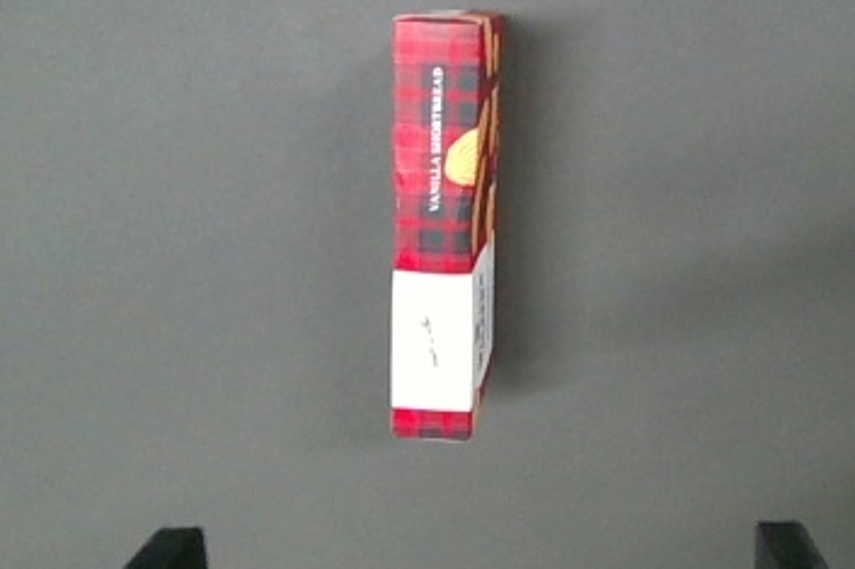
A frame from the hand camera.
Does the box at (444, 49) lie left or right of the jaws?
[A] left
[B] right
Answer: A
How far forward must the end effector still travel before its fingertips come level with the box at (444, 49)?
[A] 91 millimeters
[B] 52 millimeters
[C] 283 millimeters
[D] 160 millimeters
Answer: C
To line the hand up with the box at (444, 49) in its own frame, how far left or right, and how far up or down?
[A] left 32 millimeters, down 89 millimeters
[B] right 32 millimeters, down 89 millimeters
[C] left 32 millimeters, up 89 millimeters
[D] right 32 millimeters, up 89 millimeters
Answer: C
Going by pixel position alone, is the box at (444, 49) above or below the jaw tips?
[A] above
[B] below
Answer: A
